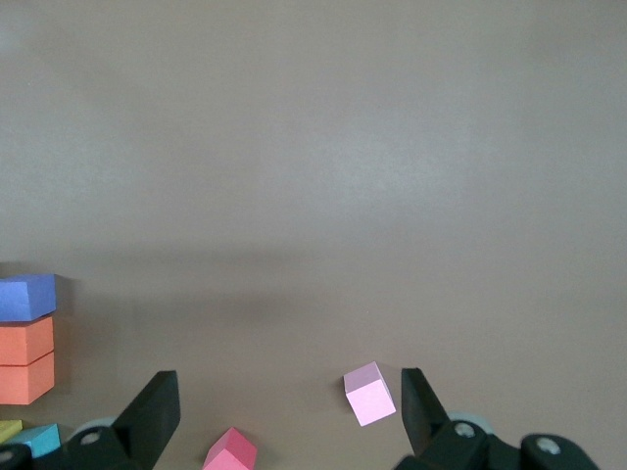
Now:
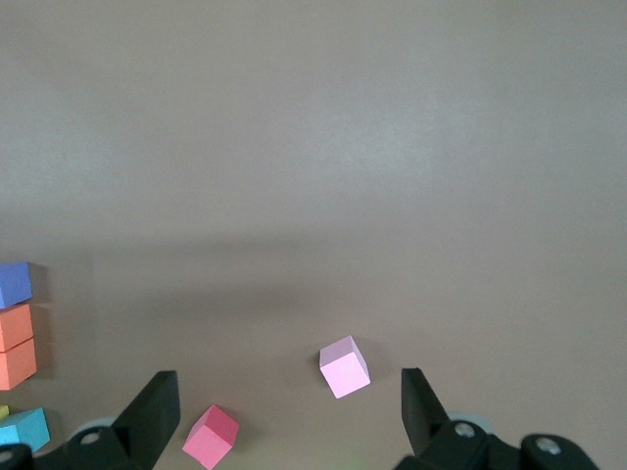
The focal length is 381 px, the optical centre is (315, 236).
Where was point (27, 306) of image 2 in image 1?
[51, 319]
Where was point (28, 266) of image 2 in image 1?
[55, 279]
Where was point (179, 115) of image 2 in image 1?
[217, 135]
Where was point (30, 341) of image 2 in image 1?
[51, 354]
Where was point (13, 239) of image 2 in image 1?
[41, 250]
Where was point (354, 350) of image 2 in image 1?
[380, 377]
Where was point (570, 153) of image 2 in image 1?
[597, 189]
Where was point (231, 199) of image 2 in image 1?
[263, 220]
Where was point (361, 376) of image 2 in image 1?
[387, 404]
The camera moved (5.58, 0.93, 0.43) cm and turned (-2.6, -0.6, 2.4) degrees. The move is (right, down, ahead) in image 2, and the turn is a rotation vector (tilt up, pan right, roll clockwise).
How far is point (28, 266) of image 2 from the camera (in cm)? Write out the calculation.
Same point in image 1: (55, 279)
Lens distortion: small
Without the rotation = (55, 279) rotated by (2.6, 0.6, -2.4) degrees = (64, 272)
Disparity in x = 64 - 28 = 36 px
Pixels from centre = 64 - 315 = -251 px
Depth = (focal length × move right - pixels from centre × move ahead) / disparity = (381 × 5.58 - (-251) × 0.43) / 36 = (2125.98 - (-107.93)) / 36 = 2233.91 / 36 = 62.1 cm
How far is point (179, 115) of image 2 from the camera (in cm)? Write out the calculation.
Same point in image 1: (217, 135)
Lens distortion: small
Without the rotation = (217, 135) rotated by (2.6, 0.6, -2.4) degrees = (215, 121)
Disparity in x = 215 - 179 = 36 px
Pixels from centre = 215 - 315 = -100 px
Depth = (focal length × move right - pixels from centre × move ahead) / disparity = (381 × 5.58 - (-100) × 0.43) / 36 = (2125.98 - (-43)) / 36 = 2168.98 / 36 = 60.2 cm
